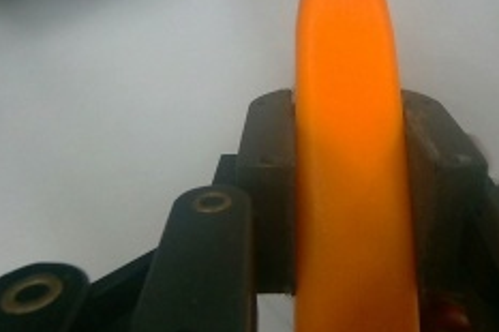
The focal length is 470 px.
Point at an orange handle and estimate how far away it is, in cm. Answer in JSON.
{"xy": [356, 309], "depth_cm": 7.6}
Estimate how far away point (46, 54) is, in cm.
20.2
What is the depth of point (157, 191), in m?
0.17
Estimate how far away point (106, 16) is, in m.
0.20
